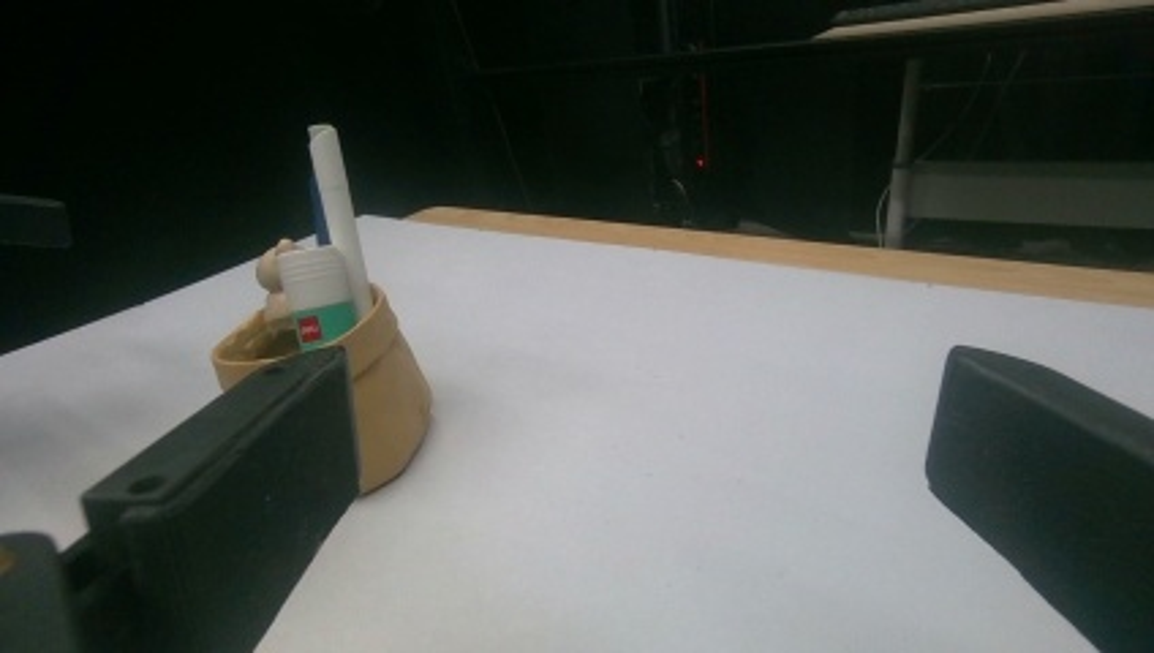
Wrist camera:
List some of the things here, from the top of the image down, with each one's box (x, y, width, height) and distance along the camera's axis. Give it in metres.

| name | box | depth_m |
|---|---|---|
| white marker | [308, 125, 65, 193] | 0.262 |
| tan fabric basket | [212, 286, 221, 209] | 0.266 |

